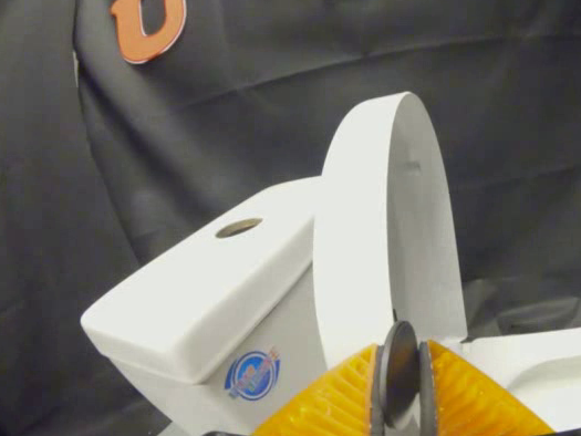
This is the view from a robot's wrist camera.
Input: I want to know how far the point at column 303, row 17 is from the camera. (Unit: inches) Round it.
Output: 30 in
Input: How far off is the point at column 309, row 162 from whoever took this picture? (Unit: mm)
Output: 919 mm
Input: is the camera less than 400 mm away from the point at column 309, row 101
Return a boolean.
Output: false
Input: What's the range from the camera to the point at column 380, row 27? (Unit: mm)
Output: 708 mm
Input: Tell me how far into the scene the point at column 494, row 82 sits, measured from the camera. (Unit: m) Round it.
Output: 0.64 m
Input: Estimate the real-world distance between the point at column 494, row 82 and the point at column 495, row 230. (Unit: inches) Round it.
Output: 17 in
